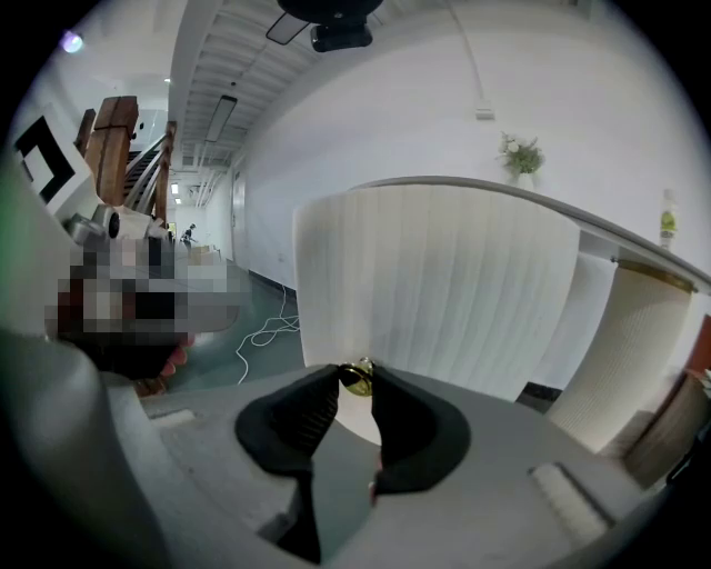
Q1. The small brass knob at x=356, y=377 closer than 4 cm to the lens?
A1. nope

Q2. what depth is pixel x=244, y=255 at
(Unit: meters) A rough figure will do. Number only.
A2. 2.52

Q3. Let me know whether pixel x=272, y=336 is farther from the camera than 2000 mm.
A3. nope

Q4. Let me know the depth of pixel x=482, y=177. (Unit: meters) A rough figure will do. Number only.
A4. 0.55

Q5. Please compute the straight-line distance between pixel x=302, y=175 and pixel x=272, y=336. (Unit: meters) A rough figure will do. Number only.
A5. 1.31

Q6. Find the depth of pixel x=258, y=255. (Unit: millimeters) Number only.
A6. 2107

